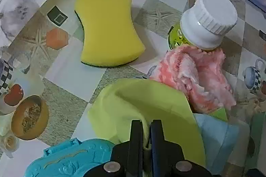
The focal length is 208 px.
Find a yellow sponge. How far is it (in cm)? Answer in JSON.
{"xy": [108, 30], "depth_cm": 24.2}
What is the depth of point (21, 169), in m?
0.181
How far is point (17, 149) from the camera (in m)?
0.187
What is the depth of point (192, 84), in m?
0.203
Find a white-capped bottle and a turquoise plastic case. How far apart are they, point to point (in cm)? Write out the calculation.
White-capped bottle: at (207, 23), depth ≈ 20.8 cm
Turquoise plastic case: at (69, 165), depth ≈ 12.8 cm
Gap in the image plane ≈ 16.6 cm
Depth gap = 20.8 - 12.8 = 8.0 cm
Distance = sqrt(gap in the image plane^2 + depth gap^2) = sqrt(16.6^2 + 8.0^2) = 18.4 cm
